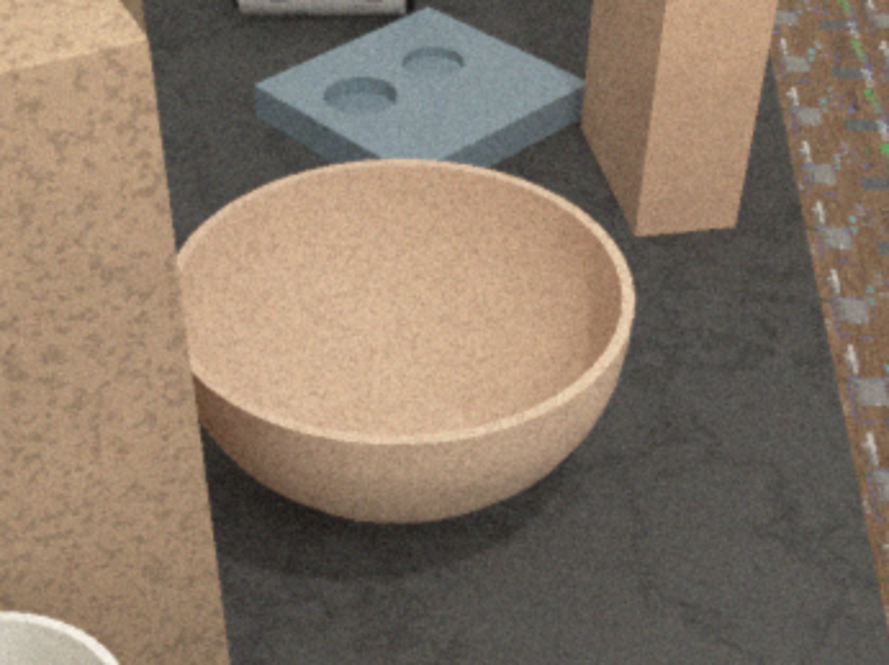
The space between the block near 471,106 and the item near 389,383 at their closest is 0.099 m.
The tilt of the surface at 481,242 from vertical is 17 degrees.
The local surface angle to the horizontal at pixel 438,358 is 34 degrees.
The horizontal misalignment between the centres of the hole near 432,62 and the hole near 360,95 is 0.053 m.
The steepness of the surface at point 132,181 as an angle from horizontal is 90 degrees.
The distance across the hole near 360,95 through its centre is 0.040 m.
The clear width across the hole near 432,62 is 0.035 m.
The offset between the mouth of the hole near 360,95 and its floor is 0.010 m.
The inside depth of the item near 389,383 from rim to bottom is 0.082 m.
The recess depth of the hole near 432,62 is 0.006 m.
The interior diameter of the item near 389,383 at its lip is 0.168 m.
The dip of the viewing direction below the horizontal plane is 39 degrees.
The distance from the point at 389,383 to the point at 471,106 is 0.212 m.
